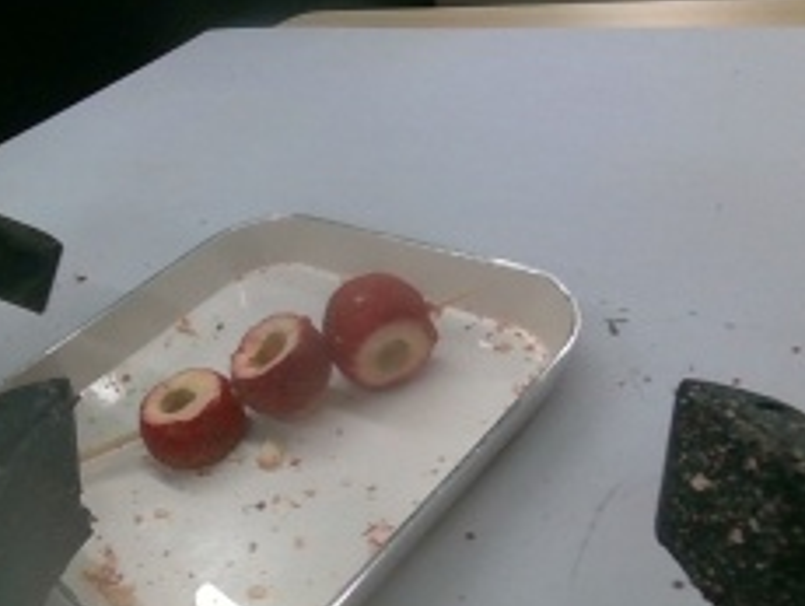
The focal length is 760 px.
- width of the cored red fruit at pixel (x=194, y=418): 1.1 in
